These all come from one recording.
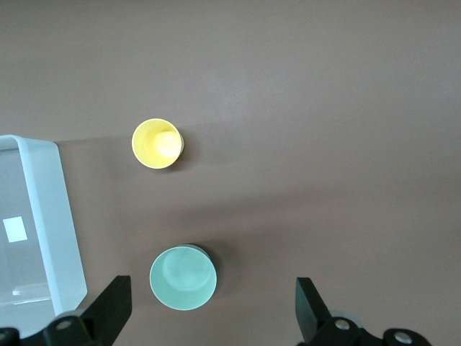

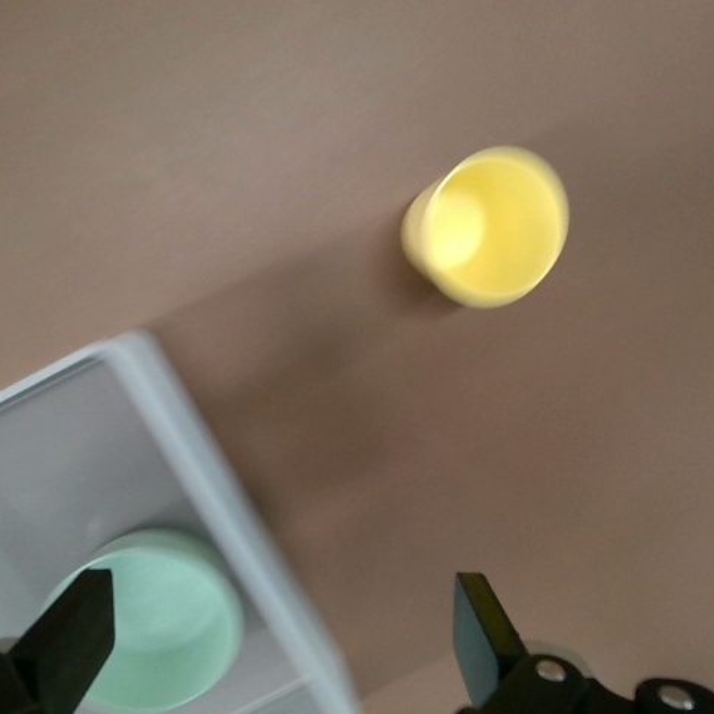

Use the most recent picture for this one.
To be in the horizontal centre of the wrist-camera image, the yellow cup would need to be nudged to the left.
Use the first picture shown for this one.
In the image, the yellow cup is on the left.
